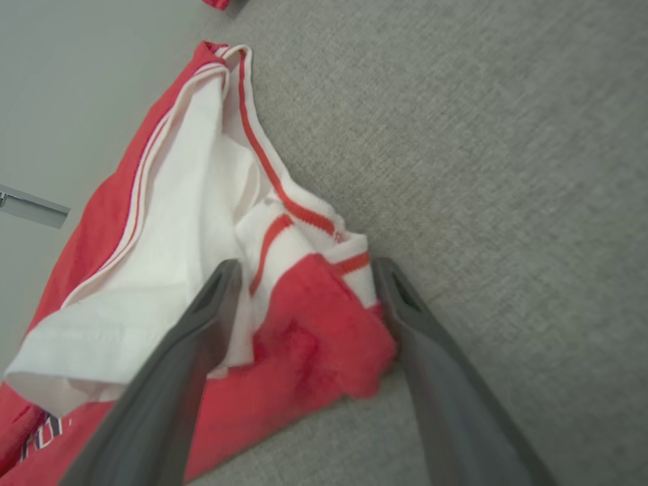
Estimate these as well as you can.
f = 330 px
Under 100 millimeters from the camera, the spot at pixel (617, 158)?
yes
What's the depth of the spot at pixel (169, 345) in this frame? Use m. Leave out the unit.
0.072
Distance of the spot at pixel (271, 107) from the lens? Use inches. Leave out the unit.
5.4
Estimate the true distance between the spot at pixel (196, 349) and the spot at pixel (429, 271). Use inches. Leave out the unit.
2.3
